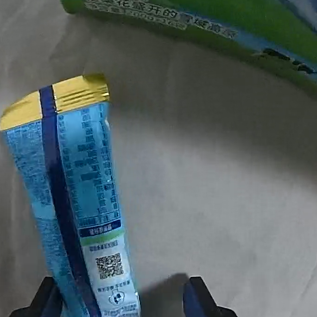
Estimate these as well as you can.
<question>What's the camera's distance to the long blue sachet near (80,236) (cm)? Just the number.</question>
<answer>9.1</answer>
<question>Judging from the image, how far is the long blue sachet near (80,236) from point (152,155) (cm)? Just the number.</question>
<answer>3.9</answer>
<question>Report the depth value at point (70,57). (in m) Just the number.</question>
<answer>0.099</answer>
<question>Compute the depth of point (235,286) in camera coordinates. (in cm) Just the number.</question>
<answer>10.7</answer>
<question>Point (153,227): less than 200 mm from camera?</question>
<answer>yep</answer>
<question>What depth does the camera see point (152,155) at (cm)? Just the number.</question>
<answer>10.3</answer>
